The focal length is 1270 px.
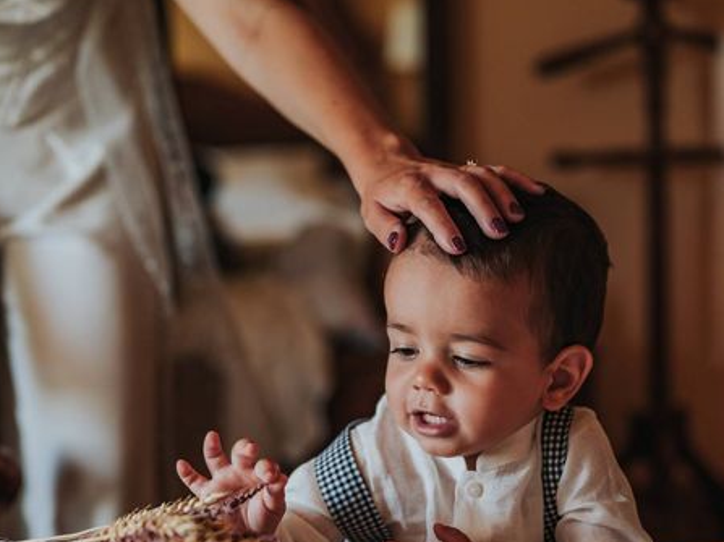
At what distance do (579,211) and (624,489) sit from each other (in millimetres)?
243

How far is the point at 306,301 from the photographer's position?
3.77m

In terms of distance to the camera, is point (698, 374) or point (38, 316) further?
point (698, 374)

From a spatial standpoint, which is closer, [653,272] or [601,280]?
[601,280]

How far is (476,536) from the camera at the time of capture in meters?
1.09

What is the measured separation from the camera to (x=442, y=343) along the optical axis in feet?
3.45

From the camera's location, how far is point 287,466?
11.5ft

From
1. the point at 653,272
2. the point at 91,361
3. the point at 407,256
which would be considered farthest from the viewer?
the point at 653,272

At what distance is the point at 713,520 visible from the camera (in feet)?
10.4

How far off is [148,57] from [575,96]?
2.61m

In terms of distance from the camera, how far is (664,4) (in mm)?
4170

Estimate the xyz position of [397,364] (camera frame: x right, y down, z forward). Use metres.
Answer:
(0.03, 0.08, 1.08)

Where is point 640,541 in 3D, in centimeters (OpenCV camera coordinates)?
(23, 23, 108)

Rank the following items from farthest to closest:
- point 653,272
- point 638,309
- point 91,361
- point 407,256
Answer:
point 638,309, point 653,272, point 91,361, point 407,256

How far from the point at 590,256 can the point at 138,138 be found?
84cm

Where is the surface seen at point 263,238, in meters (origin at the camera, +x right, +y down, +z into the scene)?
(-0.34, -0.11, 4.39)

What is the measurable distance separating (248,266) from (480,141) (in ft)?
2.91

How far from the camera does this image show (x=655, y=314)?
3.60 metres

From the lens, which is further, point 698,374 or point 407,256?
point 698,374

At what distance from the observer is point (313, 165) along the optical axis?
4598 mm

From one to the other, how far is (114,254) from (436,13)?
107 inches

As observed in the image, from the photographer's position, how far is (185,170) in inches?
72.7

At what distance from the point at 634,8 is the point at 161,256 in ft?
9.22
